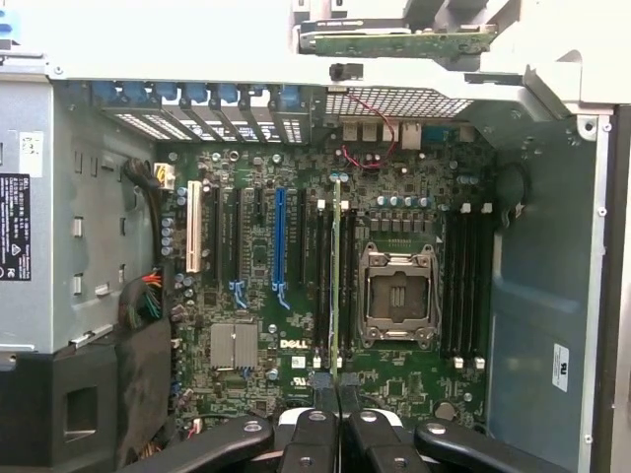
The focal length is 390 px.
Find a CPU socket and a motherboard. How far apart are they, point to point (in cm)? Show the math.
CPU socket: pixel (397, 310), depth ≈ 37.6 cm
Motherboard: pixel (316, 260), depth ≈ 37.5 cm
Offset across the image ≈ 9.2 cm
Depth offset = 37.6 - 37.5 = 0.1 cm
Total distance = √(offset across the image² + depth offset²) = √(9.2² + 0.1²) = 9.2 cm
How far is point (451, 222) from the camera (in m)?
0.374
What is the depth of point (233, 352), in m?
0.374
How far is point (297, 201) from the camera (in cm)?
37.3
